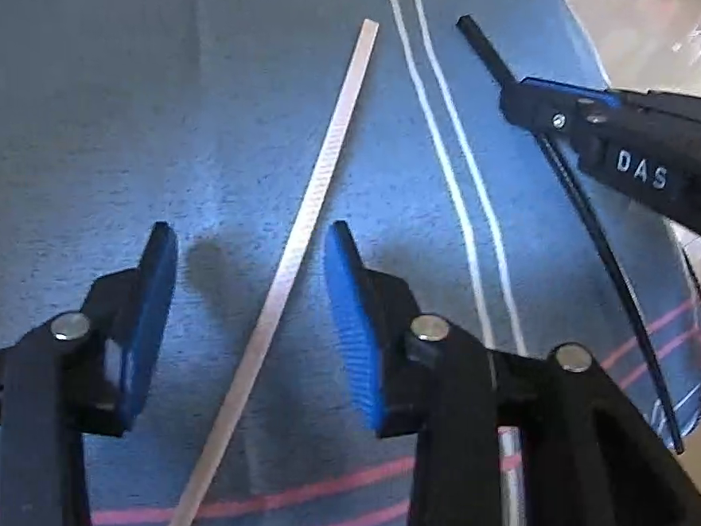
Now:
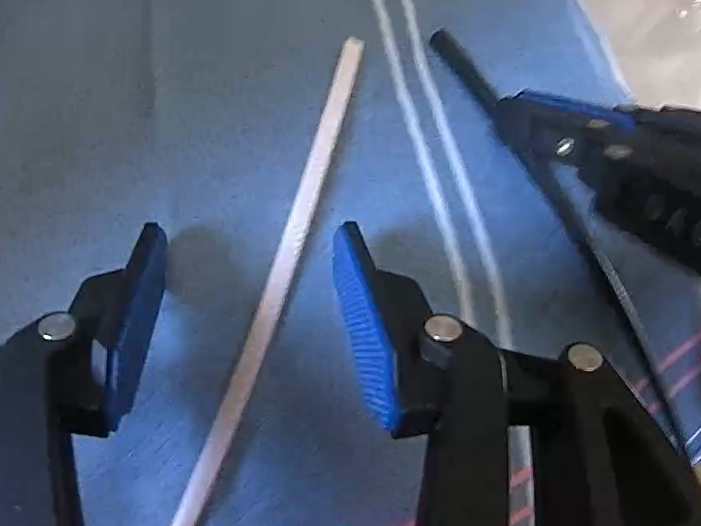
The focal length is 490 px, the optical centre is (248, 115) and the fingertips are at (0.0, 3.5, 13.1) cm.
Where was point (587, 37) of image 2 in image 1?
[579, 40]
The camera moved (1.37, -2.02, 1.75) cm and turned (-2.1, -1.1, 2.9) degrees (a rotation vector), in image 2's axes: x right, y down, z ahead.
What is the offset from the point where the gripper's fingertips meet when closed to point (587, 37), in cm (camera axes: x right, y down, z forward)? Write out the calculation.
Match in image 1: (579, 40)
Lens distortion: too large to triangulate
Depth ≈ 20.4 cm
Right of the camera ≈ 17.3 cm
Down from the camera ≈ -4.0 cm
Offset = (right, down, depth) - fingertips = (17.3, -4.0, 20.4) - (0.0, 3.5, 13.1) = (17.3, -7.5, 7.3) cm
Between the fingers? no
